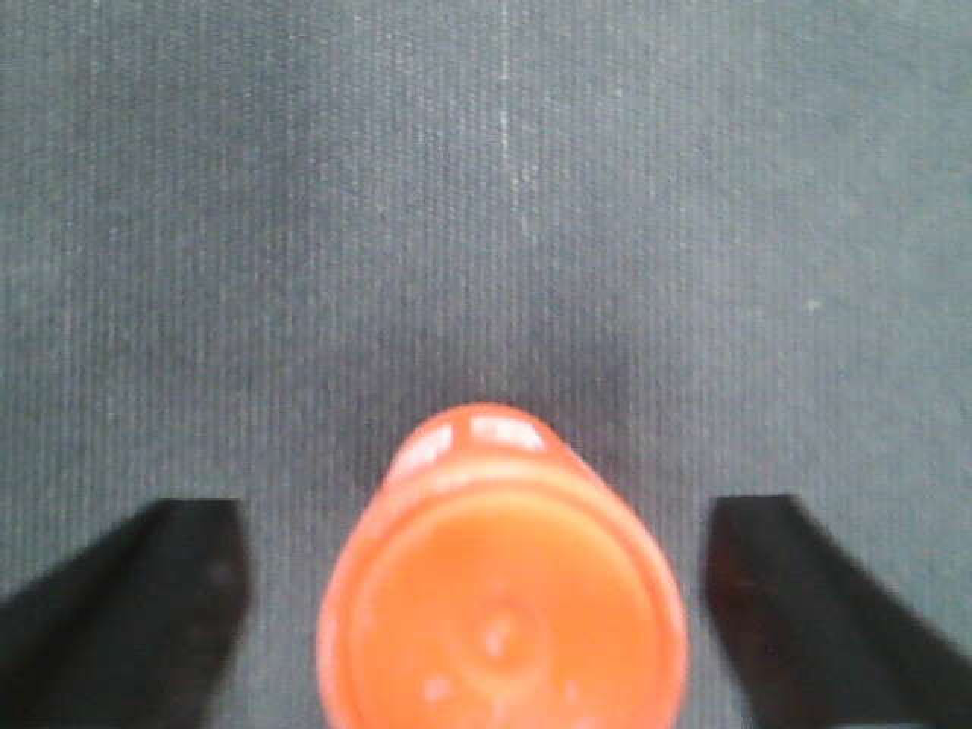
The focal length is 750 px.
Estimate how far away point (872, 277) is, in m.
0.170
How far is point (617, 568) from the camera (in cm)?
9.7
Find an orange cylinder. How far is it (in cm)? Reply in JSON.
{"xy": [501, 596], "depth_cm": 9.6}
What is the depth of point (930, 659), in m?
0.070
